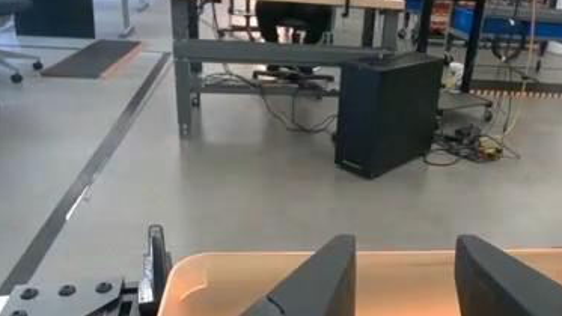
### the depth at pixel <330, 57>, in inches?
98.3 in or so.

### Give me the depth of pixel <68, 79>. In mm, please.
It's about 3727 mm away.

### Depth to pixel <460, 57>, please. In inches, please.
The depth is 141.9 in.

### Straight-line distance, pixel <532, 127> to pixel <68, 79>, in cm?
It's about 329.2 cm.

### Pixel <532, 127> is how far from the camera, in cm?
It's about 320.4 cm away.

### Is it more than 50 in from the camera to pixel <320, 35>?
yes

